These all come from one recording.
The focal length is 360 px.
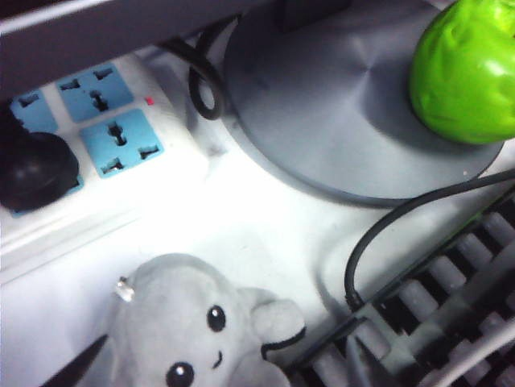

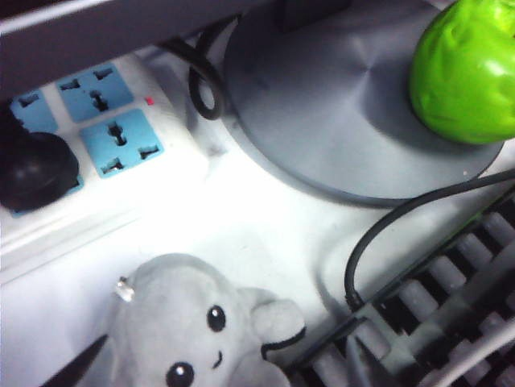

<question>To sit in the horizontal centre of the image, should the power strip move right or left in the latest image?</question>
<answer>right</answer>
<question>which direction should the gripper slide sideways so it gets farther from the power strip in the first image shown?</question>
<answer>right</answer>
